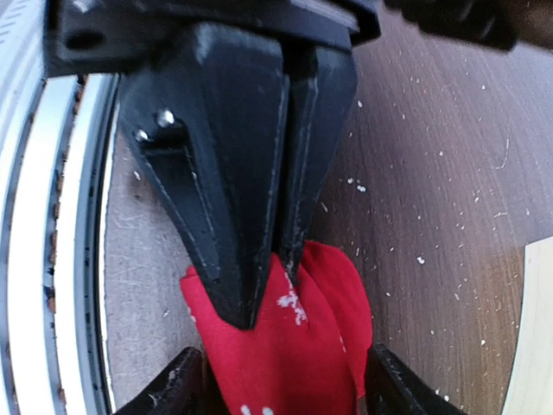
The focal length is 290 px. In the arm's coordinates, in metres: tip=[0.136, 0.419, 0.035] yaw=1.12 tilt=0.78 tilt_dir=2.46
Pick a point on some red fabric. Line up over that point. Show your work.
Red fabric: pixel (295, 365)
Spot straight below the gripper: (285, 363)
Offset right in the picture ≈ 0.000 m
Offset up in the picture ≈ 0.003 m
Picture right, in the arm's axes = (cos(yaw), sin(yaw)) = (cos(1.12), sin(1.12)) = (0.436, 0.900)
Picture up, in the arm's axes = (-sin(yaw), cos(yaw)) = (-0.900, 0.436)
Move = offset right * picture right + offset up * picture up = 0.000 * (0.436, 0.900) + 0.003 * (-0.900, 0.436) = (-0.003, 0.001) m
Target = tip + move = (0.136, 0.419) + (-0.003, 0.001) = (0.133, 0.420) m
Length of the move = sqrt((-0.003)^2 + 0.001^2) = 0.003 m
Lined up before moving (within 0.02 m)? 0.003 < 0.02, so yes
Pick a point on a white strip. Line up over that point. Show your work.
White strip: pixel (56, 108)
Spot straight below the gripper: (285, 363)
Offset right in the picture ≈ -0.123 m
Offset up in the picture ≈ 0.116 m
Picture right, in the arm's axes = (cos(yaw), sin(yaw)) = (cos(1.12), sin(1.12)) = (0.436, 0.900)
Picture up, in the arm's axes = (-sin(yaw), cos(yaw)) = (-0.900, 0.436)
Move = offset right * picture right + offset up * picture up = -0.123 * (0.436, 0.900) + 0.116 * (-0.900, 0.436) = (-0.158, -0.060) m
Target = tip + move = (0.136, 0.419) + (-0.158, -0.060) = (-0.022, 0.359) m
Length of the move = sqrt((-0.158)^2 + (-0.060)^2) = 0.169 m
Lined up before moving (within 0.02 m)? 0.169 >= 0.02, so no
